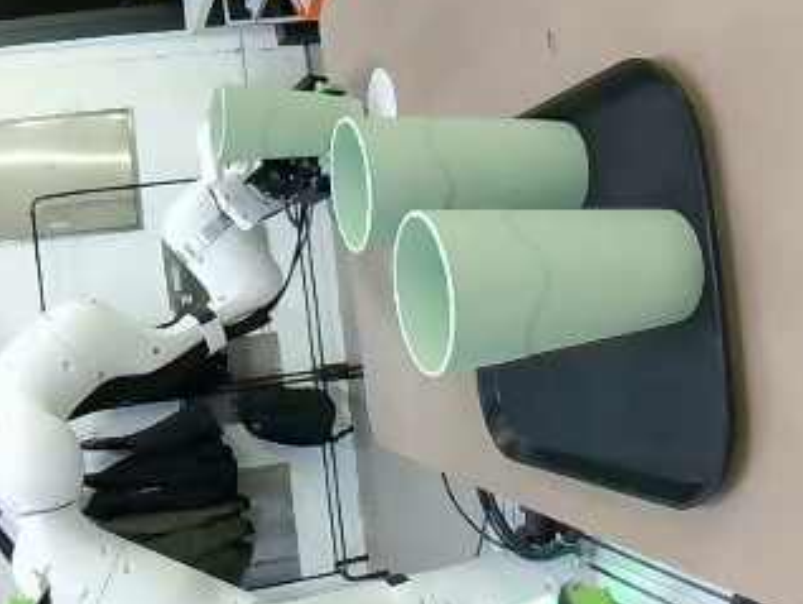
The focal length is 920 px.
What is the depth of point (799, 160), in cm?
38.6
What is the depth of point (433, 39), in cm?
80.4
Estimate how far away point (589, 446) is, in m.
0.63
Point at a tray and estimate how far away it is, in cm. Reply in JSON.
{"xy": [627, 413], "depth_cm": 57.5}
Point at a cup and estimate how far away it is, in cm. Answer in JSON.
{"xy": [498, 286], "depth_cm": 43.5}
